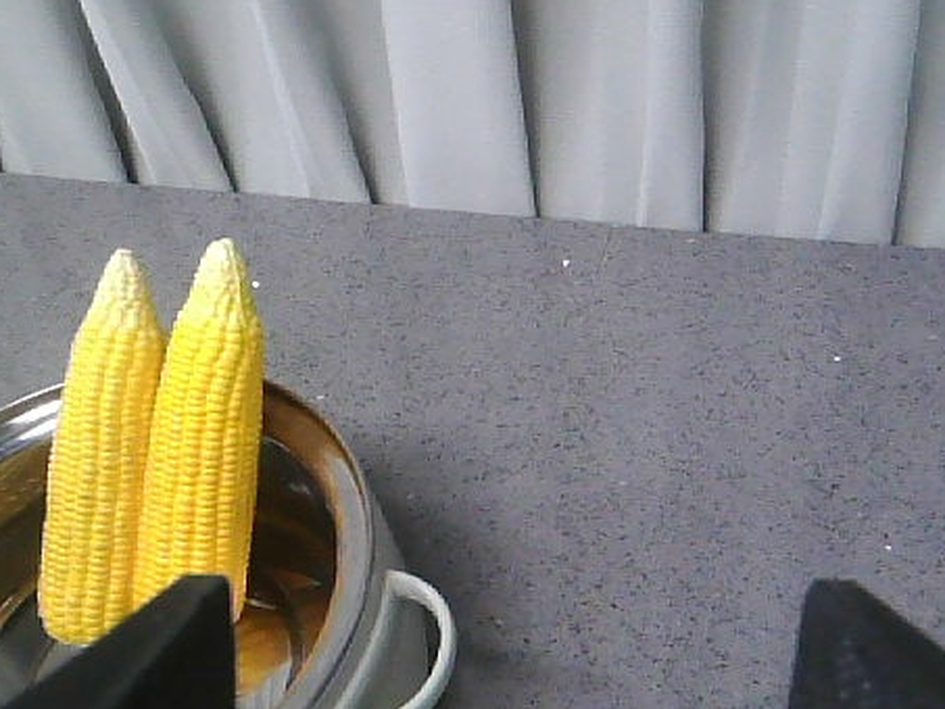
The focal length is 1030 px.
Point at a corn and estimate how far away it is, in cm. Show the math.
Position in the image: (94, 474)
Edges: (76, 643), (126, 250)
Size in pixels = √((126 - 76)² + (643 - 250)²) = 396 px
True size ≈ 17.6 cm
Distance from the camera = focal length × true size / size in pixels = 1030 × 17.6 / 396 = 45.8 cm
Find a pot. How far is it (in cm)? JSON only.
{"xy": [336, 682], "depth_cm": 37.6}
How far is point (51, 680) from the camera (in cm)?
9.0
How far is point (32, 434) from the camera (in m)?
0.483
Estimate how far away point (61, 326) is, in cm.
71.8
